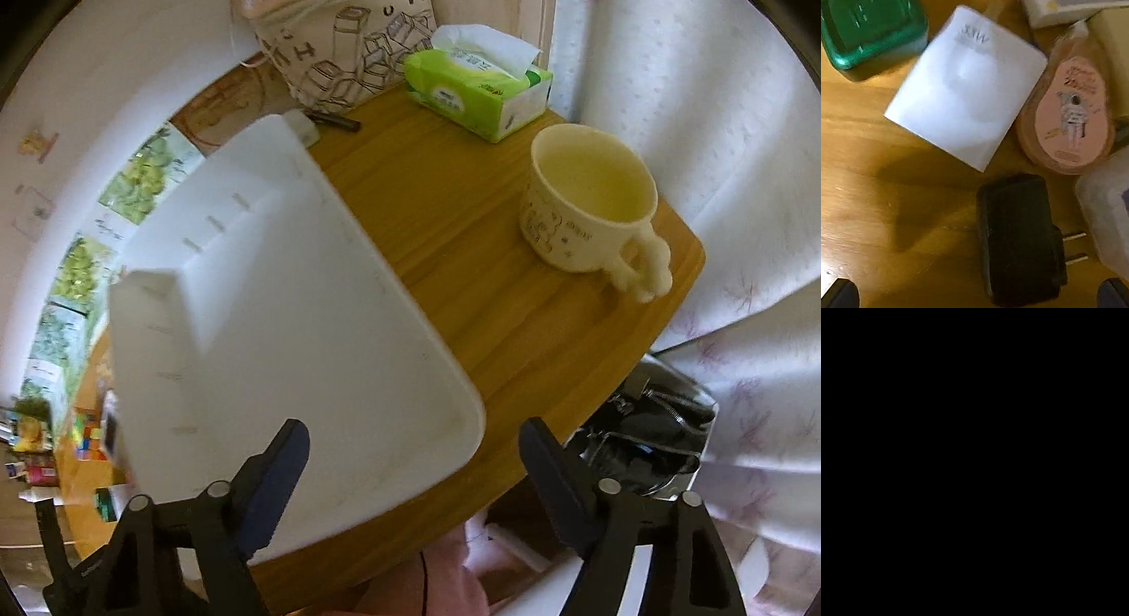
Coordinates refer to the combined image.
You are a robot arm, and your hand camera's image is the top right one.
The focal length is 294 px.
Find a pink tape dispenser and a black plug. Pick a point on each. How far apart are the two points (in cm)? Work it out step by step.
Pink tape dispenser: at (1067, 113), depth ≈ 12.1 cm
Black plug: at (1015, 238), depth ≈ 12.5 cm
Difference across the image ≈ 5.9 cm
Depth difference = 12.5 − 12.1 = 0.4 cm
Straight-line distance = √(difference across the image² + depth difference²) = √(5.9² + 0.4²) = 5.9 cm
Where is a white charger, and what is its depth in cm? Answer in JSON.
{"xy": [968, 88], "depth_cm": 10.5}
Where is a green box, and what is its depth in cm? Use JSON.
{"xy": [870, 20], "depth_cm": 8.1}
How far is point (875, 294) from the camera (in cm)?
14.0
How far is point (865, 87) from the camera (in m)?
0.122
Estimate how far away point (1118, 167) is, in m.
0.122
